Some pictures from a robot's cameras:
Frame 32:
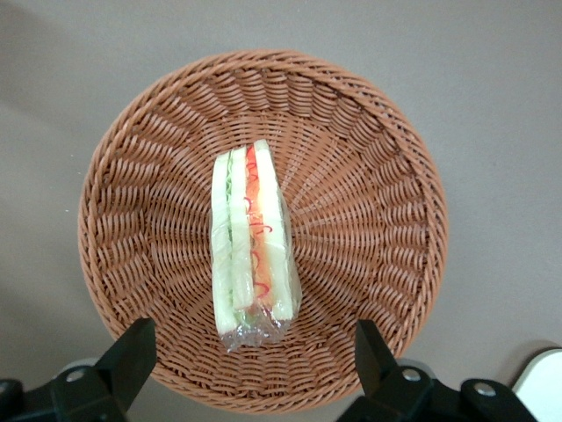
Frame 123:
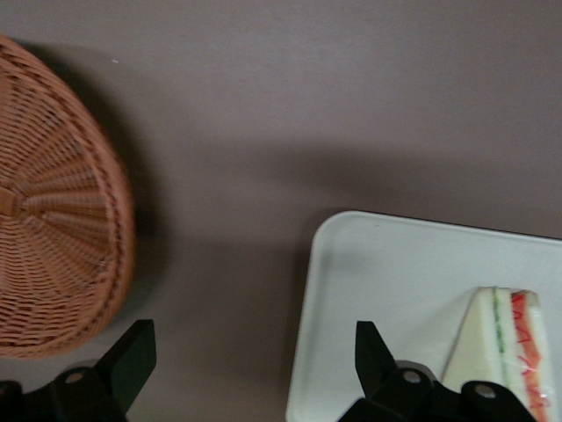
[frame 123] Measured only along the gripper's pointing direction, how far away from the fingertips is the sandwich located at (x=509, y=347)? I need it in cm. 10.3
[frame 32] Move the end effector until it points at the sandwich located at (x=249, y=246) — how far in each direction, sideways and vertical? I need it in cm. left: 0.9, then up: 2.3
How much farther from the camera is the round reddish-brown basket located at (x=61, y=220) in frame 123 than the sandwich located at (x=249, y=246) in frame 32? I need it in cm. 9.5
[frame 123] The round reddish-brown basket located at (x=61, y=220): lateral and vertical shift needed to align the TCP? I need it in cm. left: 19.3, then up: 2.3
